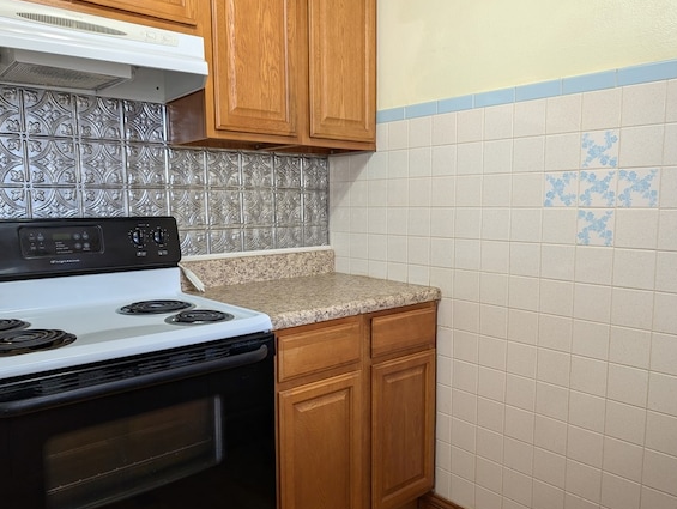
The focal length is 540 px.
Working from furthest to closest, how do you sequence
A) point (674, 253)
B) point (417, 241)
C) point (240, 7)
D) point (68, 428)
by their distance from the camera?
point (417, 241), point (240, 7), point (674, 253), point (68, 428)

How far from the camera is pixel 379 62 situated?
218cm

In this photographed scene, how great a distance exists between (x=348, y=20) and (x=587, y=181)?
106 cm

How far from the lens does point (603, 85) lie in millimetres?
1565

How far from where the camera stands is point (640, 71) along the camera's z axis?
1.49 m

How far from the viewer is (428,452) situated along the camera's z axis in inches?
80.1

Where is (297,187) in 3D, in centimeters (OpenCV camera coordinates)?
(-17, -29, 232)

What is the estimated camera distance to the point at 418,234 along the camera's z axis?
2.08 m

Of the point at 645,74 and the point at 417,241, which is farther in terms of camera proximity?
the point at 417,241

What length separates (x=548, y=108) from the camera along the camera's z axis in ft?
5.54

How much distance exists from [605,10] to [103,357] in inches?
63.3

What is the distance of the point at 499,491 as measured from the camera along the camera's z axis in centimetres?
188

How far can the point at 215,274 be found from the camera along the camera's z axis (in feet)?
6.66

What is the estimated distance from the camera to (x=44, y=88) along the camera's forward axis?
1.62 metres

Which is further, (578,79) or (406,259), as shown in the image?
(406,259)

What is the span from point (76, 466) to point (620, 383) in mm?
1448

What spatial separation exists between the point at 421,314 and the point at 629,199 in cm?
77

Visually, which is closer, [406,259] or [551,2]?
[551,2]

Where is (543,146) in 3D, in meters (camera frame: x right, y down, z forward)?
(0.64, -0.33, 1.70)

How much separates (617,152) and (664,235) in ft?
0.86

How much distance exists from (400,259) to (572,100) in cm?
83

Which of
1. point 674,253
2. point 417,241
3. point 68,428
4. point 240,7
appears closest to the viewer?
point 68,428

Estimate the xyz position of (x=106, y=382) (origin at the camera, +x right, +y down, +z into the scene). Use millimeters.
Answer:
(-508, 281, 1166)
